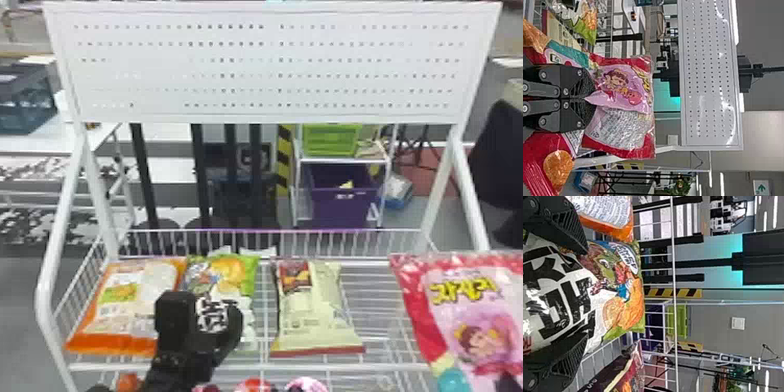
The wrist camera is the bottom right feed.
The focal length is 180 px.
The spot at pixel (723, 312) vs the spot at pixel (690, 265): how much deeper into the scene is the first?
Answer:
2.2 ft
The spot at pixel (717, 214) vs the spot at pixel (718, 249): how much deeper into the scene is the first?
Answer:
21.1 ft
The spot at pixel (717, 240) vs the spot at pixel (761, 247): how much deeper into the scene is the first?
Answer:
2.5 ft
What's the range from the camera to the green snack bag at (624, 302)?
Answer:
0.7 ft
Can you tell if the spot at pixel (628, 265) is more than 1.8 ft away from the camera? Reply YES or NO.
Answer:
NO
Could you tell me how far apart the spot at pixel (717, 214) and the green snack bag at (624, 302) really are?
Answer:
30.7 ft
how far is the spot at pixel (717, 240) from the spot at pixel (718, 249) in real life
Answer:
0.3 ft
